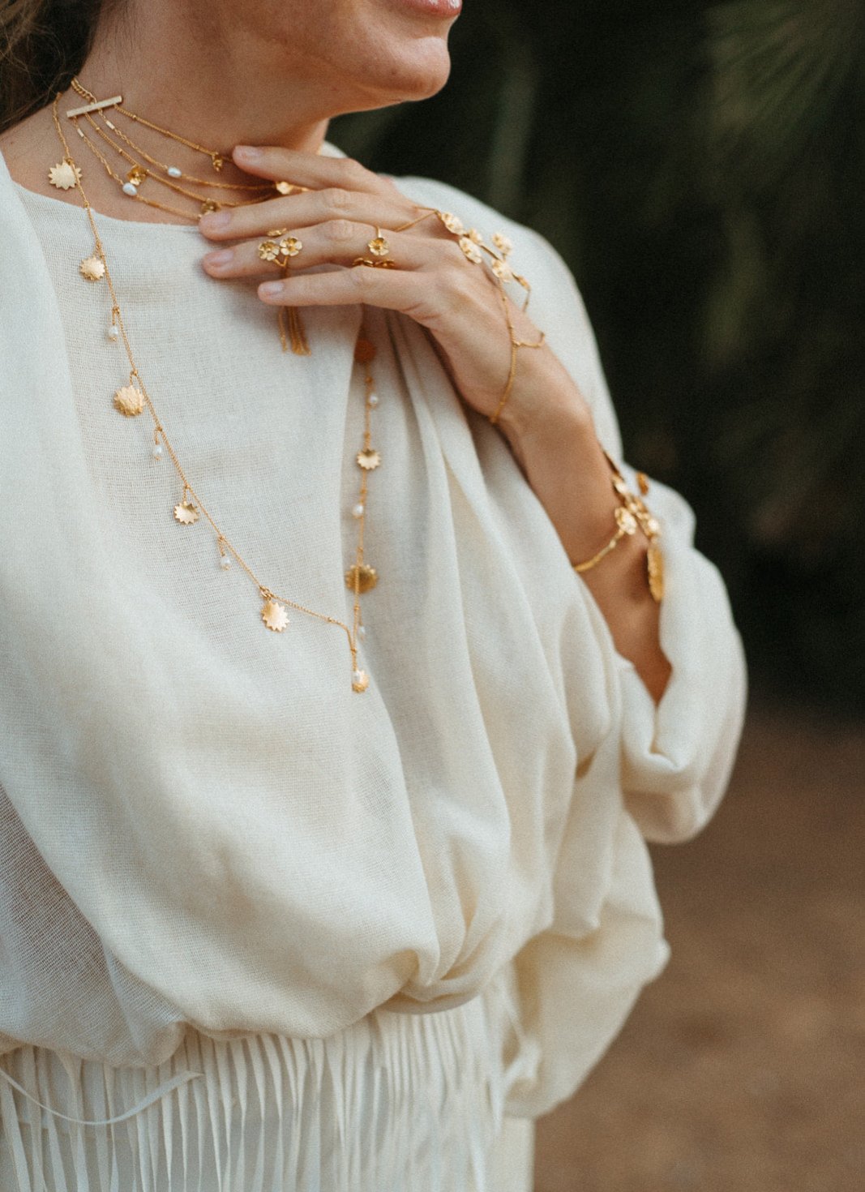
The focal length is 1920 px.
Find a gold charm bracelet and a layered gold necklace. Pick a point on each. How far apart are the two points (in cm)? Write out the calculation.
Gold charm bracelet: at (629, 527), depth ≈ 96.3 cm
Layered gold necklace: at (139, 405), depth ≈ 83.0 cm
Gap in the image plane ≈ 23.0 cm
Depth gap = 96.3 - 83.0 = 13.3 cm
Total distance = √(gap in the image plane² + depth gap²) = √(23.0² + 13.3²) = 26.6 cm
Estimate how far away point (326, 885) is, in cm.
80.3
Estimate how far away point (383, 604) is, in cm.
87.4
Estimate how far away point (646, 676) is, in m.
0.977
